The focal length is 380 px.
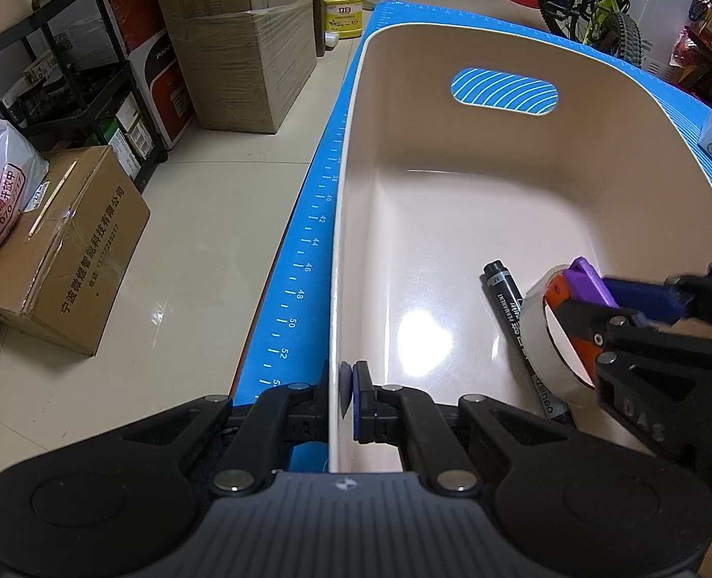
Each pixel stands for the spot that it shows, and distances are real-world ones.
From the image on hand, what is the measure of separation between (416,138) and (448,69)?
6.0 centimetres

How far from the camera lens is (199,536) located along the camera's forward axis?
4.3 centimetres

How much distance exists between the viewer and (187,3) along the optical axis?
60.3cm

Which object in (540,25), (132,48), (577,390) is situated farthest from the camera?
(540,25)

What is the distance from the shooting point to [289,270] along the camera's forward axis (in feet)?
0.805

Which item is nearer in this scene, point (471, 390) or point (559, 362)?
point (559, 362)

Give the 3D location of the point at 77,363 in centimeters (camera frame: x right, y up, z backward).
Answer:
(-61.2, -16.9, -66.1)

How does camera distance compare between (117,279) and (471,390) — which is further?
(117,279)

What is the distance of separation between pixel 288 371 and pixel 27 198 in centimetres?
79.7

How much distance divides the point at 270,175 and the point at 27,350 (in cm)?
77.3

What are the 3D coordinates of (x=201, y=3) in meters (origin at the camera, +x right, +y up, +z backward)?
(-0.335, 0.622, -0.605)

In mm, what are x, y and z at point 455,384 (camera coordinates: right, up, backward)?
(58, -55, -211)

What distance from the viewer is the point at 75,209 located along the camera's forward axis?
57.0cm

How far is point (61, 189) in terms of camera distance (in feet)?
1.938

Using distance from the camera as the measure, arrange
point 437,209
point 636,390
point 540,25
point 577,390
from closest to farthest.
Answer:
1. point 636,390
2. point 577,390
3. point 437,209
4. point 540,25

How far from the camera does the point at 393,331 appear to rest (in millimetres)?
225

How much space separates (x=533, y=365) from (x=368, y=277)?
111 mm

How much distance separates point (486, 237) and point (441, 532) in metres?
0.237

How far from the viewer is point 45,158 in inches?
25.19

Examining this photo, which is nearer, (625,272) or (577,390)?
(577,390)

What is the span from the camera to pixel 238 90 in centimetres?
83.8

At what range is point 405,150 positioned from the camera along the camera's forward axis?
268mm

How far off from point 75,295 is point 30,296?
0.383 ft
